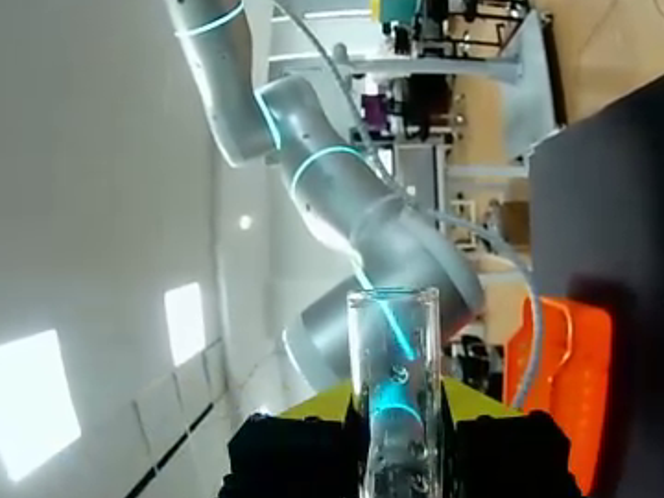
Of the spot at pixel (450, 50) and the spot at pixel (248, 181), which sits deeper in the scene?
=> The spot at pixel (248, 181)
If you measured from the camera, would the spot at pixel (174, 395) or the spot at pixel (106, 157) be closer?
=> The spot at pixel (106, 157)
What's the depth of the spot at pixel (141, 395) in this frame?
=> 2.33 m
